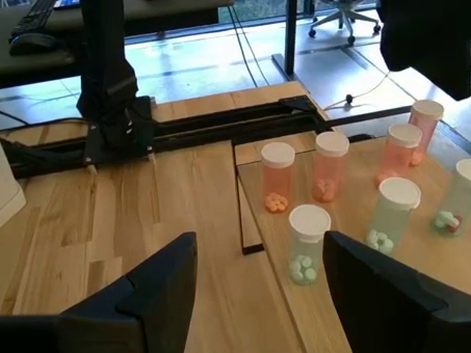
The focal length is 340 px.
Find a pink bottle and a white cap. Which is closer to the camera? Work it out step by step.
Pink bottle: pixel (332, 141), depth ≈ 27.3 cm
White cap: pixel (308, 217), depth ≈ 21.5 cm
Depths: 21.5 < 27.3
Answer: white cap
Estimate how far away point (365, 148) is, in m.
0.363
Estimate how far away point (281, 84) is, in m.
0.801
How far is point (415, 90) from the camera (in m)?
2.466
